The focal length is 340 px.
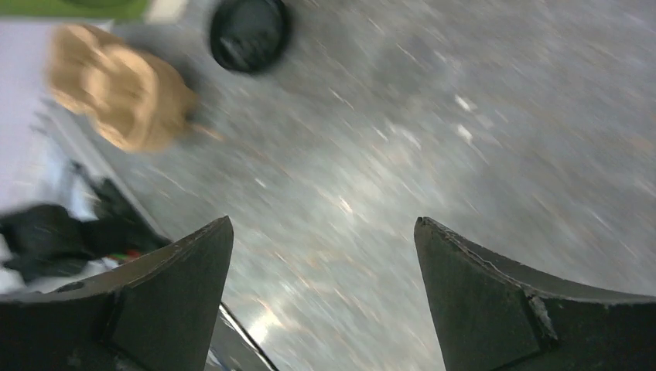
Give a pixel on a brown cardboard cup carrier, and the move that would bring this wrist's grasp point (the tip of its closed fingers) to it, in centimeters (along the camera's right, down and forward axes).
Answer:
(120, 89), offset (-24.6, -13.4, 24.9)

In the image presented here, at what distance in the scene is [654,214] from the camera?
0.231m

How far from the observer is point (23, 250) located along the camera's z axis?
353 mm

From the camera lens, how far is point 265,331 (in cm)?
39.6

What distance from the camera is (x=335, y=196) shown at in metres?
0.343

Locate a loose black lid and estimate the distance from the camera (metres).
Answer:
(249, 32), 0.358 metres

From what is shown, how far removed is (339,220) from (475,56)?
193 mm

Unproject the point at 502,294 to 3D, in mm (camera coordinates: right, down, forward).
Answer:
(41, 25, 76)

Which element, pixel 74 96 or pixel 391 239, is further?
pixel 74 96

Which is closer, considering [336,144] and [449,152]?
[449,152]

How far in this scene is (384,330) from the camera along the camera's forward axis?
32.7 cm

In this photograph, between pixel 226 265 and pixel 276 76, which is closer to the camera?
pixel 226 265

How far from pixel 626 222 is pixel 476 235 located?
3.96 inches

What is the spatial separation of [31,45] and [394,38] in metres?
0.576

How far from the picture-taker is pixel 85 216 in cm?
55.0

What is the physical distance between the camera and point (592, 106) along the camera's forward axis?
0.242m

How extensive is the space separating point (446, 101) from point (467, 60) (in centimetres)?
3.6

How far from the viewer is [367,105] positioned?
0.322 meters

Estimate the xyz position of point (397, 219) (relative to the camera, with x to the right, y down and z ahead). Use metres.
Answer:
(0.067, 0.031, 0.315)
